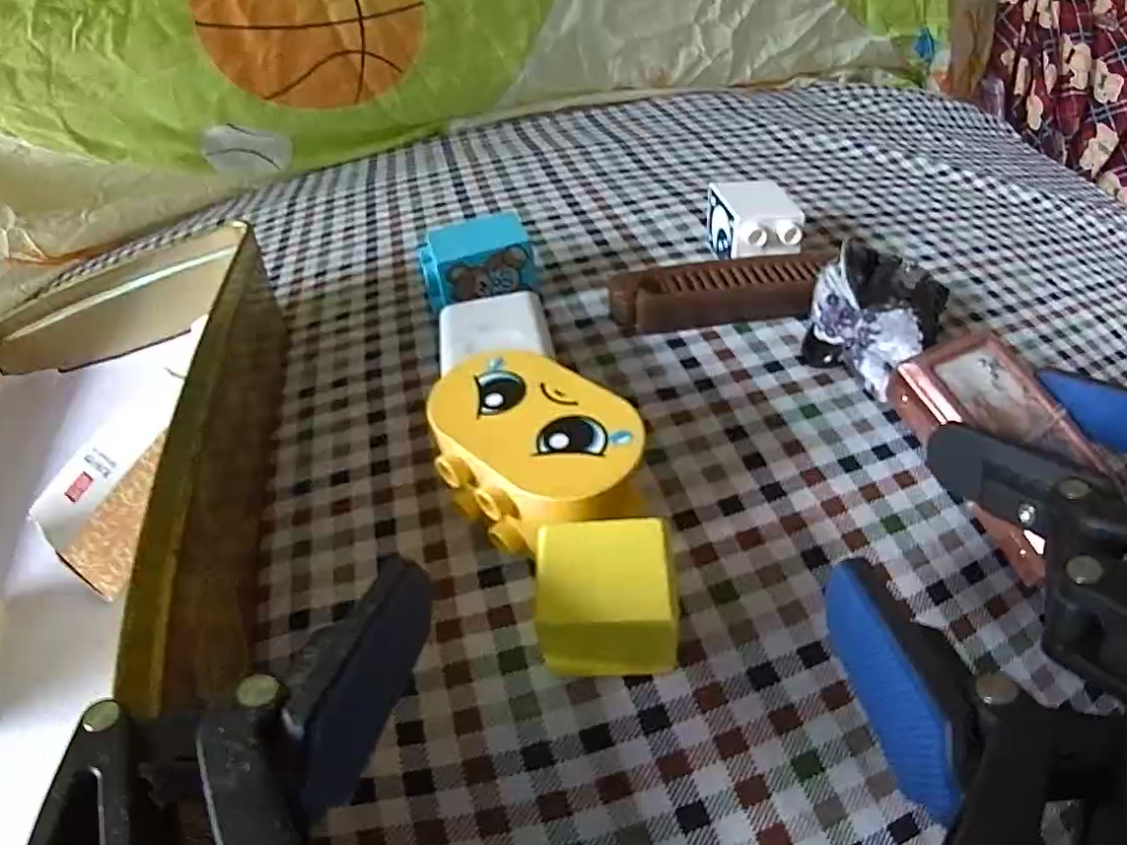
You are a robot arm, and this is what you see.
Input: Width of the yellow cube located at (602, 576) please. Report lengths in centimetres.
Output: around 2.8 centimeters
